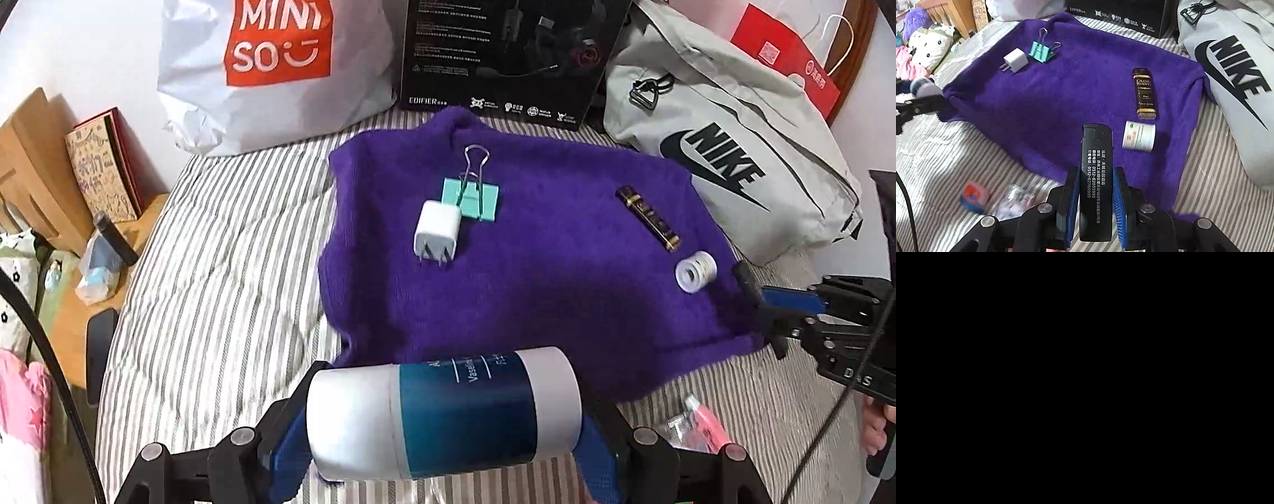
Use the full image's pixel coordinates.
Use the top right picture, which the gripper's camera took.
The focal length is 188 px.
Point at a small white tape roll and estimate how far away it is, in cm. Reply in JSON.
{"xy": [1138, 136], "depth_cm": 18.6}
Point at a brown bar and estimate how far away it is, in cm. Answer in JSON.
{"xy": [1145, 93], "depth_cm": 23.0}
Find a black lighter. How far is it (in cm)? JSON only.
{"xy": [1096, 179], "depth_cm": 11.4}
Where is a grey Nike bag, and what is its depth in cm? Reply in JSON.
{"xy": [1254, 76], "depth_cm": 14.2}
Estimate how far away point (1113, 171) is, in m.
0.117
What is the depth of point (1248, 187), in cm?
17.2
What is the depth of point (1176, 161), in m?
0.166
